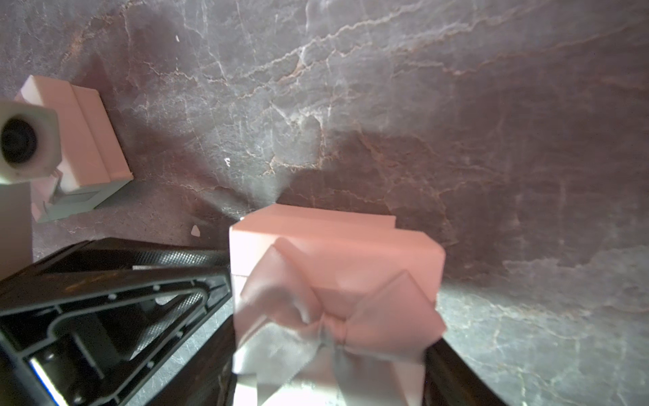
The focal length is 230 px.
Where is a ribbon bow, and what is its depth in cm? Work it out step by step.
Pixel: (393, 324)
Edge pixels: (257, 323), (421, 355)
Apparent size = √((421 − 257)² + (355 − 323)²) = 167 px
Physical size ≈ 5.4 cm
Distance from the camera = focal length × physical size / apparent size = 230 × 5.4 / 167 = 7.4 cm
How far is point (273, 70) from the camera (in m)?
0.13
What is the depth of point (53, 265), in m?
0.11
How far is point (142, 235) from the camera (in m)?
0.19
